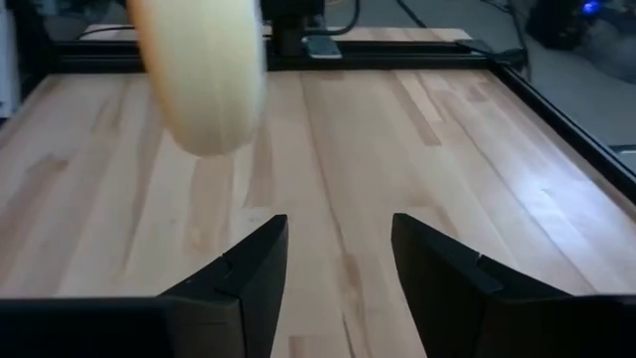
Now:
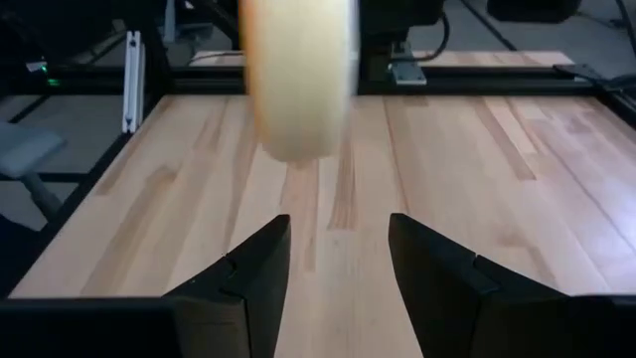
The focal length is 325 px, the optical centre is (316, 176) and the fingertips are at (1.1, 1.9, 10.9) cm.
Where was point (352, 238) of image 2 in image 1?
[269, 213]
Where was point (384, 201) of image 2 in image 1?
[302, 175]
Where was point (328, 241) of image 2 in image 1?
[243, 218]
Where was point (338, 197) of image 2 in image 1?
[254, 175]
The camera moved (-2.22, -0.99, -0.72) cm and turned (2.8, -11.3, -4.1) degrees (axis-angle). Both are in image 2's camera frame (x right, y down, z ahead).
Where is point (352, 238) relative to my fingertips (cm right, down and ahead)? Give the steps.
Same point in image 1: (269, 213)
Lens distortion: small
Corrected for the turn = (269, 213) rotated by (-2.8, 11.3, 4.1) degrees = (330, 228)
Disparity in x = 330 − 352 = -22 px
Pixels from centre = 330 − 316 = 14 px
Depth = (focal length × move right − pixels from centre × move ahead) / disparity = (325 × (-2.22) − 14 × (-0.72)) / (-22) = (-721.5 − (-10.08)) / (-22) = -711.42 / (-22) = 32.3 cm
Right of the camera = (x − centre x) × depth / focal length = (352 − 316) × 32.3 / 325 = 3.6 cm
Down from the camera = (y − centre y) × depth / focal length = (238 − 176) × 32.3 / 325 = 6.2 cm
From the fingertips = (right, down, depth) − fingertips = (3.6, 6.2, 32.3) − (1.1, 1.9, 10.9) = (2.5, 4.3, 21.4) cm
If I closed now, would that point be between the fingertips? no
